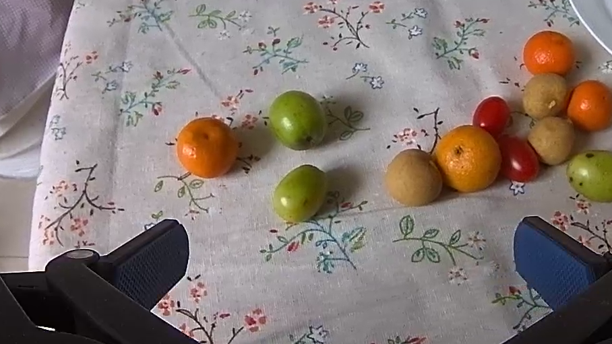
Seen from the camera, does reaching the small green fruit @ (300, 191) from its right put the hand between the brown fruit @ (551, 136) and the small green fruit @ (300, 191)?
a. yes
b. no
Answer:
a
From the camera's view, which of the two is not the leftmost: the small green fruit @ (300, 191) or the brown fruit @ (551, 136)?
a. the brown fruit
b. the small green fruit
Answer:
a
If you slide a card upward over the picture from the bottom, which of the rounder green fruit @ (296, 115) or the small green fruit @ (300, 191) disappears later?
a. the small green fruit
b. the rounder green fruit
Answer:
b
